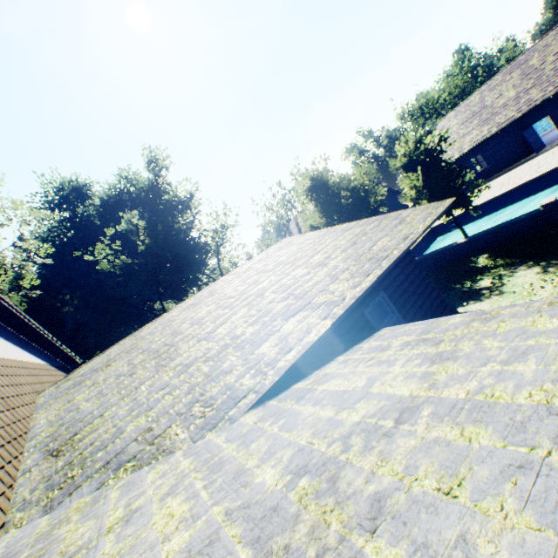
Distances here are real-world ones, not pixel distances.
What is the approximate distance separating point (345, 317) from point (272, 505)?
5402mm

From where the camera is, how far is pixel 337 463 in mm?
1794

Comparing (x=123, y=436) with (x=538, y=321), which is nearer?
(x=538, y=321)

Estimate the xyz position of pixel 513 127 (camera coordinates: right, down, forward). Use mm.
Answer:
(20583, -13301, 24531)

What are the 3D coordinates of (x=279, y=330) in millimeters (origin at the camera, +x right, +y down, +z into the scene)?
(8, 937, 5125)

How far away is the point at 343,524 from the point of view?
134cm

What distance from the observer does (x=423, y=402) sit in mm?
2004

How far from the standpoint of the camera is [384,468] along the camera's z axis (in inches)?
61.6

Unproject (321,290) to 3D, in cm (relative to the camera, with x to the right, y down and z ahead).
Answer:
(90, 25, 593)

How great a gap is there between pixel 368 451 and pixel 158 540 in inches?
60.8

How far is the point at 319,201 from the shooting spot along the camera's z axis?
18.0m

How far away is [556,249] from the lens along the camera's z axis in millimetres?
9016

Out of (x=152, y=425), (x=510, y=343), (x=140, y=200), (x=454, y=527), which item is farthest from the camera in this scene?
(x=140, y=200)

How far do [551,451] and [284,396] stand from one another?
2.66 m

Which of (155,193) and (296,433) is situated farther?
(155,193)

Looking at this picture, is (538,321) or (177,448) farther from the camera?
(177,448)

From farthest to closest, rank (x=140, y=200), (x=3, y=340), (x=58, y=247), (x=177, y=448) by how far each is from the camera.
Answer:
1. (x=140, y=200)
2. (x=58, y=247)
3. (x=3, y=340)
4. (x=177, y=448)

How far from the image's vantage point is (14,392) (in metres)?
6.54

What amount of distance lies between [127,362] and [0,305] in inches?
210

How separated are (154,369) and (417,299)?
7257 mm

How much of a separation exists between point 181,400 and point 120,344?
5837 mm

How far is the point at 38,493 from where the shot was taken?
3.84 metres

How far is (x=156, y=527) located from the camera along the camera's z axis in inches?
80.4
